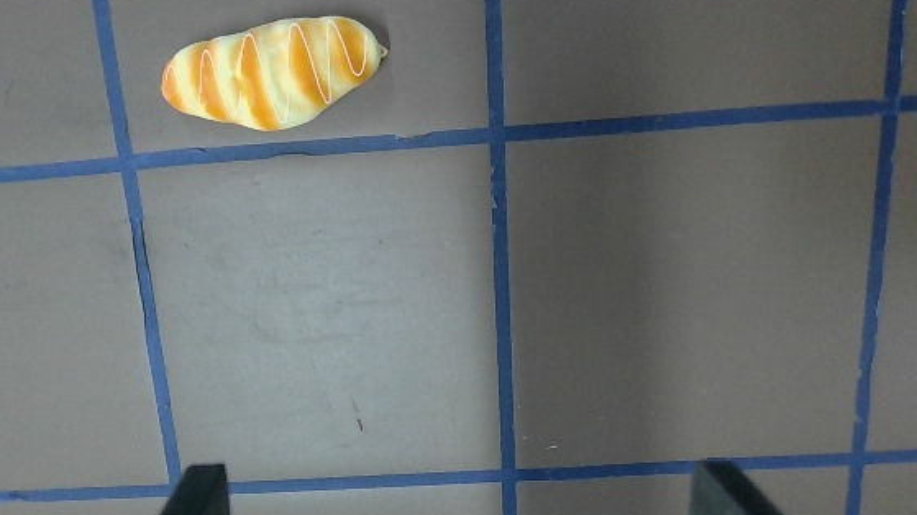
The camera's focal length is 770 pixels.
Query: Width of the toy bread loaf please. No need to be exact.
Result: 6 centimetres, roughly.
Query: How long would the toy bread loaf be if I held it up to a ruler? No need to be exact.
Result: Looks like 13 centimetres.
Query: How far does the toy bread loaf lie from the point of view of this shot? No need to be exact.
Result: That's 44 centimetres.
